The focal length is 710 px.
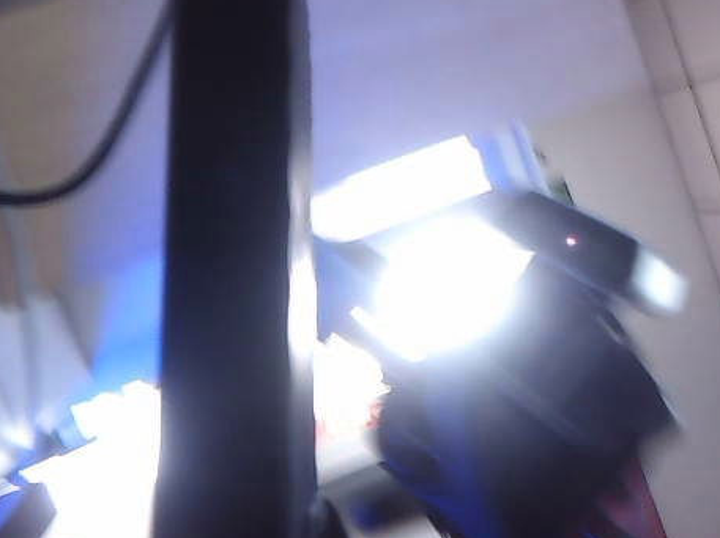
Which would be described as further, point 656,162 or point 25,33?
point 656,162

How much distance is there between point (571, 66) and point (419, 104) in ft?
0.381

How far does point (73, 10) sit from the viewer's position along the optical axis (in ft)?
1.586

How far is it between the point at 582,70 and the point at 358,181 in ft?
0.609

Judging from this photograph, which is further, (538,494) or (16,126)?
(16,126)

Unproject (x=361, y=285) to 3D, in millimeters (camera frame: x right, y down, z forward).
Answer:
(1, 7, 289)

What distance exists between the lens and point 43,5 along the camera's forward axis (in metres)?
0.481

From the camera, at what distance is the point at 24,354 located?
51.3 cm

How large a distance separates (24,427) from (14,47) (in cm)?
26.1

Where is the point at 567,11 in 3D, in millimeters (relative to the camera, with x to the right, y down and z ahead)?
(153, -190, 527)

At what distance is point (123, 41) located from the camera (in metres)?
0.490

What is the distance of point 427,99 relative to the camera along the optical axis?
0.520 m

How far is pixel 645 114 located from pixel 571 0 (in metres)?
3.640

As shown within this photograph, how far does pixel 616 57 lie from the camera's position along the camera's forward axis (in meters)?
0.535

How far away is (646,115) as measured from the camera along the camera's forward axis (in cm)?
384.8

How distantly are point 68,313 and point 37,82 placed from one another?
19.5 centimetres

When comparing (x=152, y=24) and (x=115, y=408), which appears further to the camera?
(x=115, y=408)

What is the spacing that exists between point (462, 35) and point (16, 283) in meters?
0.367

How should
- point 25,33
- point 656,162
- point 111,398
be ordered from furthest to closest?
1. point 656,162
2. point 111,398
3. point 25,33

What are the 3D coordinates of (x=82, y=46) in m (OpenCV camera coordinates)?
(-0.194, -0.156, 0.487)

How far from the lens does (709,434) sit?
408.6 centimetres

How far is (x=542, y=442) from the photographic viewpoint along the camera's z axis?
0.225 m

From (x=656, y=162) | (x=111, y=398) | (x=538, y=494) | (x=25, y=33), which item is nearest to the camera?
(x=538, y=494)
